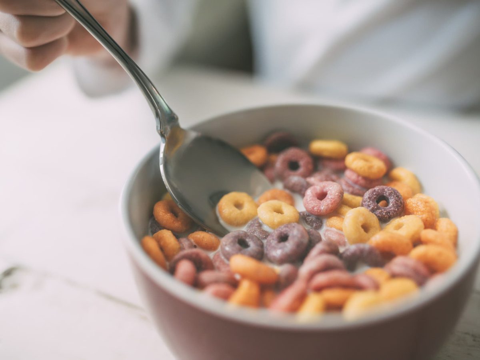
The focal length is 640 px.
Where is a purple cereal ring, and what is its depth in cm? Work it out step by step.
Location: (319, 266)
Endpoints: (298, 273), (341, 260)
Apparent size = √((341 - 298)² + (273 - 260)²) = 45 px
Actual size ≈ 1.3 cm
Depth = focal length · actual size / apparent size = 640 · 1.3 / 45 = 18.5 cm
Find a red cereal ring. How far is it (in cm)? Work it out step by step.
Location: (323, 198)
Endpoints: (305, 207), (342, 189)
Apparent size = √((342 - 305)² + (207 - 189)²) = 41 px
Actual size ≈ 1.5 cm
Depth = focal length · actual size / apparent size = 640 · 1.5 / 41 = 23.4 cm
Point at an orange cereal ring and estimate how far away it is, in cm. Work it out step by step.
Location: (253, 269)
Endpoints: (230, 259), (277, 279)
Apparent size = √((277 - 230)² + (279 - 259)²) = 51 px
Actual size ≈ 1.5 cm
Depth = focal length · actual size / apparent size = 640 · 1.5 / 51 = 18.8 cm
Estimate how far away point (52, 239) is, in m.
0.262
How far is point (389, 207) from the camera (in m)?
0.226
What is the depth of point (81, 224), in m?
0.270
